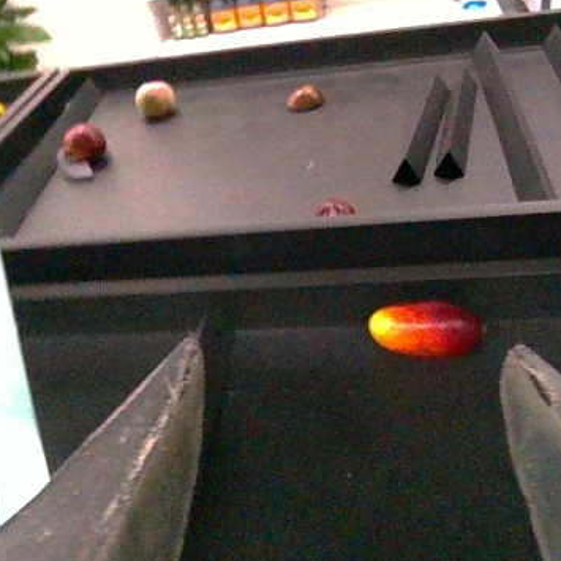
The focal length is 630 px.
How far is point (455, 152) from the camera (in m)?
1.029
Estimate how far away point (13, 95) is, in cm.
152.7
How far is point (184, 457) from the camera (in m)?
0.089
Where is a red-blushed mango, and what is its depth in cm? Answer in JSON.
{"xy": [424, 329], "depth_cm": 68.5}
